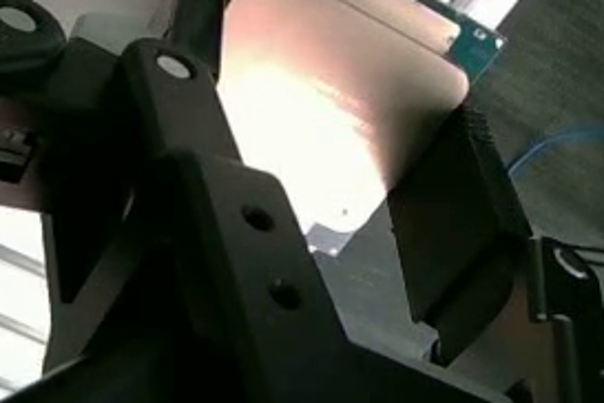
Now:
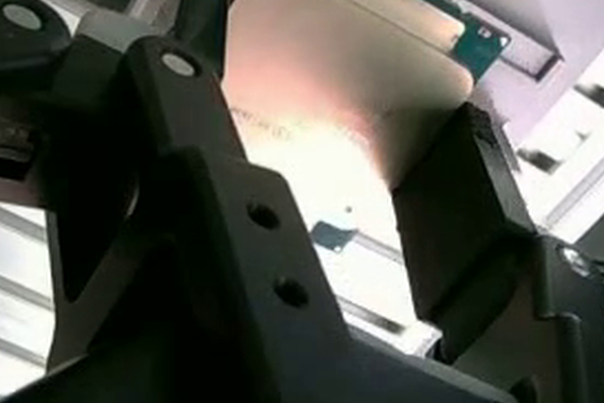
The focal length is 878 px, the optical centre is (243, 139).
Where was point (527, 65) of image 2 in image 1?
out of view
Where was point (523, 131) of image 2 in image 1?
hidden
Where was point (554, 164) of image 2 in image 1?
hidden
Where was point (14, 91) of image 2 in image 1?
on the gripper
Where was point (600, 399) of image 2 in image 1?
on the gripper
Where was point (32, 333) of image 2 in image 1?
out of view
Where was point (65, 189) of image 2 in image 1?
on the gripper
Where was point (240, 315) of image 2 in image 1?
on the gripper
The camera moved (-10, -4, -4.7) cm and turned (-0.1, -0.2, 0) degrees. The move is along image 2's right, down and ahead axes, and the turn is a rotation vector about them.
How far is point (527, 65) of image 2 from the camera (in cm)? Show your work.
Match in image 1: out of view, so can't triangulate
Depth by eye: about 36.0 cm
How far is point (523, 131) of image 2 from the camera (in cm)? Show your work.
Match in image 1: hidden, so can't triangulate
Depth by eye: about 38.8 cm
